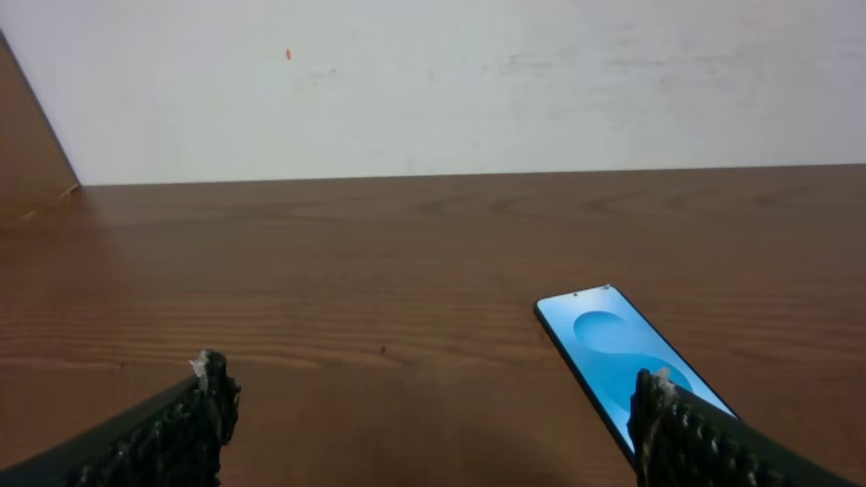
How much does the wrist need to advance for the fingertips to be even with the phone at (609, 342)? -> approximately 0.185m
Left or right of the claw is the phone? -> right
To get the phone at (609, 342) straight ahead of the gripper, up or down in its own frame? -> down
